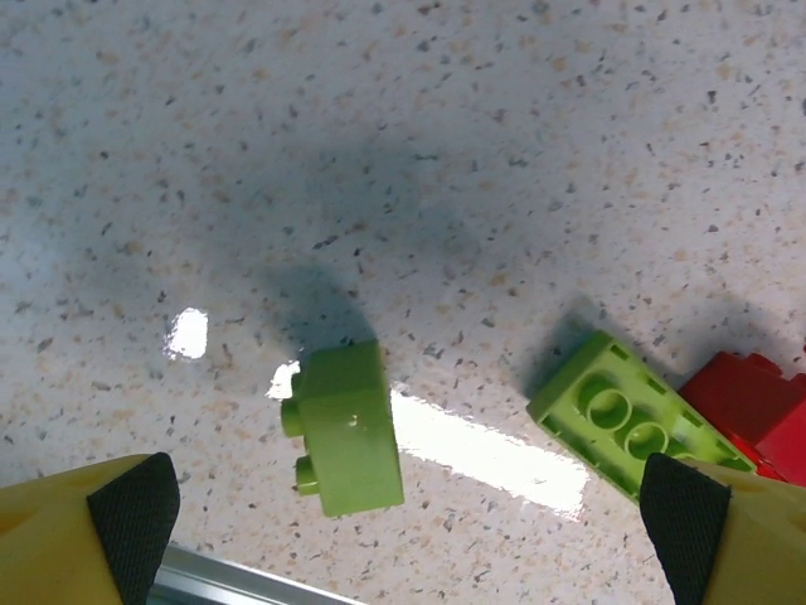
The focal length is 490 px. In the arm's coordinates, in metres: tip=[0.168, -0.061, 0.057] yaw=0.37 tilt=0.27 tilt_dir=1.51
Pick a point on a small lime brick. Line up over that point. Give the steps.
Small lime brick: at (346, 430)
Spot straight below the gripper: (400, 432)
Error right in the picture ≈ -0.012 m
Error up in the picture ≈ 0.002 m
Picture right, in the arm's axes = (cos(yaw), sin(yaw)) = (cos(0.37), sin(0.37)) = (0.932, 0.362)
Picture up, in the arm's axes = (-sin(yaw), cos(yaw)) = (-0.362, 0.932)
Move = error right × picture right + error up × picture up = -0.012 × (0.932, 0.362) + 0.002 × (-0.362, 0.932) = (-0.012, -0.002) m
New position = tip + move = (0.168, -0.061) + (-0.012, -0.002) = (0.156, -0.063) m
Distance to move = √((-0.012)² + (-0.002)²) = 0.012 m
Lined up to begin with (within 0.02 m)? 0.012 < 0.02, so yes
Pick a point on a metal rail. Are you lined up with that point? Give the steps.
Metal rail: at (228, 584)
Spot straight below the gripper: (400, 432)
Error right in the picture ≈ -0.051 m
Error up in the picture ≈ -0.066 m
Picture right, in the arm's axes = (cos(yaw), sin(yaw)) = (cos(0.37), sin(0.37)) = (0.932, 0.362)
Picture up, in the arm's axes = (-sin(yaw), cos(yaw)) = (-0.362, 0.932)
Move = error right × picture right + error up × picture up = -0.051 × (0.932, 0.362) + (-0.066) × (-0.362, 0.932) = (-0.024, -0.080) m
New position = tip + move = (0.168, -0.061) + (-0.024, -0.080) = (0.144, -0.141) m
Distance to move = √((-0.024)² + (-0.080)²) = 0.084 m
Lined up (within 0.02 m)? 0.084 ≥ 0.02, so no
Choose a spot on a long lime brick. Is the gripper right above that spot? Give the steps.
Long lime brick: at (624, 422)
Spot straight below the gripper: (400, 432)
Error right in the picture ≈ 0.064 m
Error up in the picture ≈ -0.009 m (as if seen from straight overhead; perspective puts the point's pixel above the landing spot)
Picture right, in the arm's axes = (cos(yaw), sin(yaw)) = (cos(0.37), sin(0.37)) = (0.932, 0.362)
Picture up, in the arm's axes = (-sin(yaw), cos(yaw)) = (-0.362, 0.932)
Move = error right × picture right + error up × picture up = 0.064 × (0.932, 0.362) + (-0.009) × (-0.362, 0.932) = (0.063, 0.015) m
New position = tip + move = (0.168, -0.061) + (0.063, 0.015) = (0.231, -0.046) m
Distance to move = √(0.063² + 0.015²) = 0.065 m
Lined up (within 0.02 m)? 0.065 ≥ 0.02, so no
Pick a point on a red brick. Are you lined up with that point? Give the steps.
Red brick: at (756, 401)
Spot straight below the gripper: (400, 432)
Error right in the picture ≈ 0.095 m
Error up in the picture ≈ 0.000 m
Picture right, in the arm's axes = (cos(yaw), sin(yaw)) = (cos(0.37), sin(0.37)) = (0.932, 0.362)
Picture up, in the arm's axes = (-sin(yaw), cos(yaw)) = (-0.362, 0.932)
Move = error right × picture right + error up × picture up = 0.095 × (0.932, 0.362) + 0.000 × (-0.362, 0.932) = (0.089, 0.034) m
New position = tip + move = (0.168, -0.061) + (0.089, 0.034) = (0.257, -0.027) m
Distance to move = √(0.089² + 0.034²) = 0.095 m
Lined up (within 0.02 m)? 0.095 ≥ 0.02, so no
